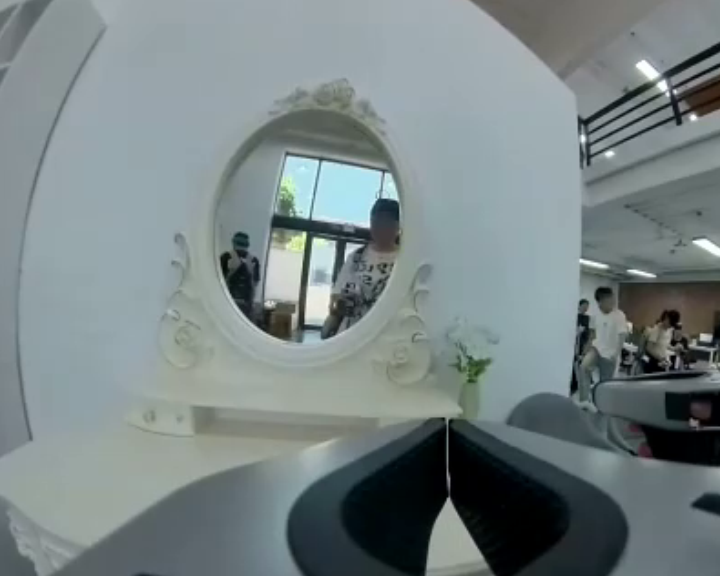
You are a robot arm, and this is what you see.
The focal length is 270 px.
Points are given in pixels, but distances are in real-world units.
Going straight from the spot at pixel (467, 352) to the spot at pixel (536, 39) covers 441.4 cm.
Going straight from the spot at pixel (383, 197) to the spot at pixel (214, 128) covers 46.5 cm.
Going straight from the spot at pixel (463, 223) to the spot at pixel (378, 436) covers 71.9 cm.
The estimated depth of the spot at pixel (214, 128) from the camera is 63.9 cm.
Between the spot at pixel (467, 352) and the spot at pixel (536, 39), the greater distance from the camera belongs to the spot at pixel (536, 39).
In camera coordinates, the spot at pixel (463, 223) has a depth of 71.3 cm.
